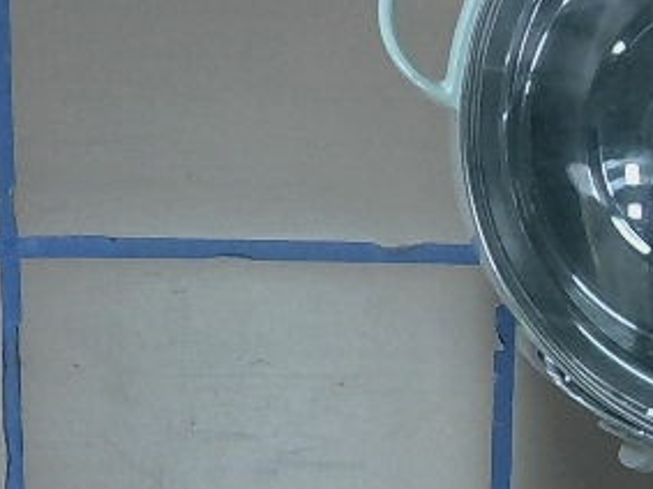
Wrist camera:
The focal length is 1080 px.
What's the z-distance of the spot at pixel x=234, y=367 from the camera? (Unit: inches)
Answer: 20.8 inches
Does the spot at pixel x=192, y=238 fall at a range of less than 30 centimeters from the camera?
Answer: no
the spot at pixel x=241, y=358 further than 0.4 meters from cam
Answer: yes
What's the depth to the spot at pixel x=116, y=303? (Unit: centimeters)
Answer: 53.4 centimeters
